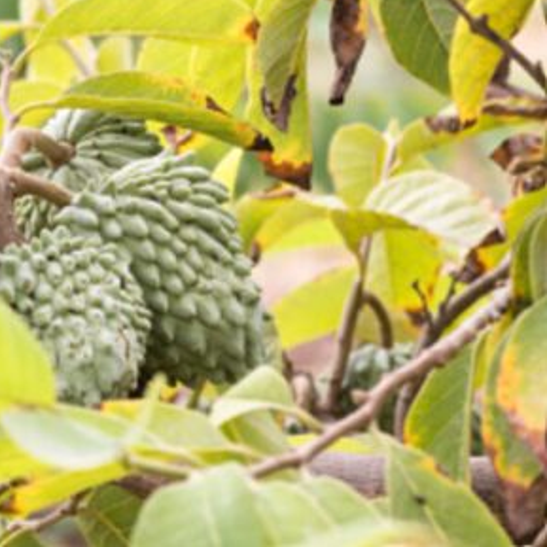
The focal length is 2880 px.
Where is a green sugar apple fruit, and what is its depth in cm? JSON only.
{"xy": [180, 265], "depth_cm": 120.5}
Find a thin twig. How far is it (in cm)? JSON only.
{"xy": [388, 388], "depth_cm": 107.8}
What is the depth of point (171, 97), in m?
1.276
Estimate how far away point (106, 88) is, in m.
1.270
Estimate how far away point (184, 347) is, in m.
1.207
